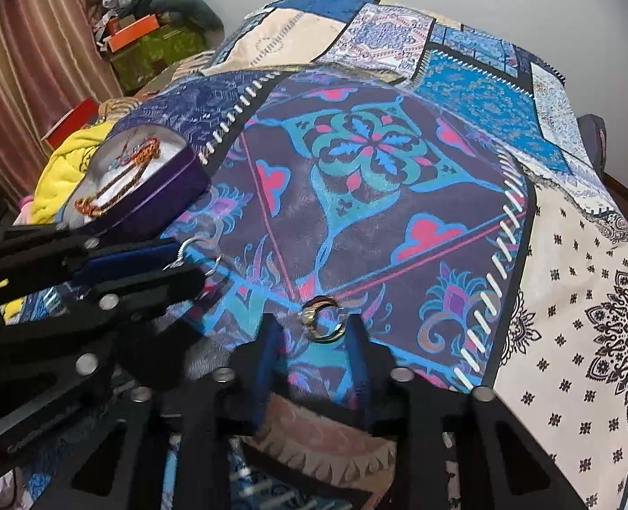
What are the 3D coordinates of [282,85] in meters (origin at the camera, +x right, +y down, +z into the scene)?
(-0.024, -0.134, 0.188)

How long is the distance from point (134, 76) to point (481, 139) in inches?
69.12

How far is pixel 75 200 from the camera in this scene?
128 mm

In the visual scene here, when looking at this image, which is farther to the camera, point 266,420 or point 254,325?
point 254,325

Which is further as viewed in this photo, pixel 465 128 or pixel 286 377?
pixel 465 128

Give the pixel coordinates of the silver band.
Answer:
(199,253)

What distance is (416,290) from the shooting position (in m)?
0.125

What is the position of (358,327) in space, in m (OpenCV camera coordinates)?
(0.018, 0.029, 0.108)

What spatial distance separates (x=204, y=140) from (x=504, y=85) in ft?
1.642

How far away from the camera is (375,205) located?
13.6 centimetres

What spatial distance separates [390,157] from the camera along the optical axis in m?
0.142

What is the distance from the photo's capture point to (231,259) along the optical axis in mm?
139

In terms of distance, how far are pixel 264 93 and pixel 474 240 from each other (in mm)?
182

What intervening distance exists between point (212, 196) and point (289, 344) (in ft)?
0.329

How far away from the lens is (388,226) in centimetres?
13.3

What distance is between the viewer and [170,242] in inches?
4.66

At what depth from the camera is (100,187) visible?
14.4cm

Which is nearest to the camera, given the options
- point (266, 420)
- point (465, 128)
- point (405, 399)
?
point (405, 399)
